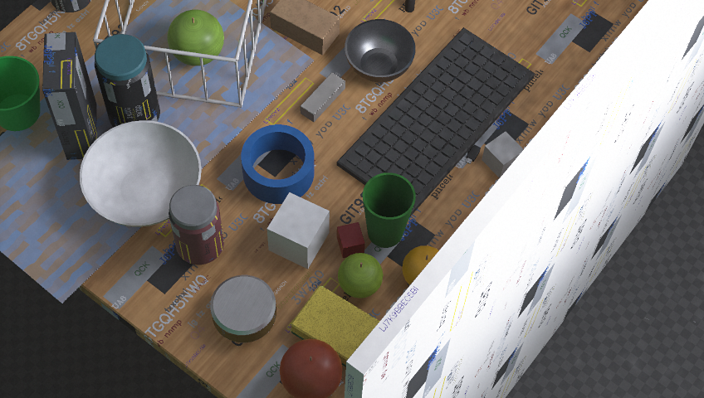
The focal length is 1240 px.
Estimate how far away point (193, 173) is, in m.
1.70
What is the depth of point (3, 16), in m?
2.75
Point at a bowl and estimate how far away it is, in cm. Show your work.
Position in the image: (379, 50)
Edge pixels: (349, 35), (409, 65)
Size in pixels = √((409 − 349)² + (65 − 35)²) = 67 px
Physical size ≈ 9.8 cm
Depth = focal length × physical size / size in pixels = 1240 × 9.8 / 67 = 181.4 cm
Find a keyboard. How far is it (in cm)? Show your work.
Position in the image: (438, 115)
Edge pixels: (404, 91), (469, 148)
Size in pixels = √((469 − 404)² + (148 − 91)²) = 86 px
Physical size ≈ 13.0 cm
Depth = focal length × physical size / size in pixels = 1240 × 13.0 / 86 = 187.4 cm
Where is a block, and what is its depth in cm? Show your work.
Position in the image: (298, 230)
Edge pixels: (284, 257), (311, 203)
Size in pixels = √((311 − 284)² + (257 − 203)²) = 60 px
Physical size ≈ 8.4 cm
Depth = focal length × physical size / size in pixels = 1240 × 8.4 / 60 = 173.6 cm
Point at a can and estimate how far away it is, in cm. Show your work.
Position in the image: (243, 308)
Edge pixels: (243, 275), (243, 342)
Size in pixels = 342 − 275 = 67 px
Physical size ≈ 8.8 cm
Depth = focal length × physical size / size in pixels = 1240 × 8.8 / 67 = 162.9 cm
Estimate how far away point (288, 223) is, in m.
1.62
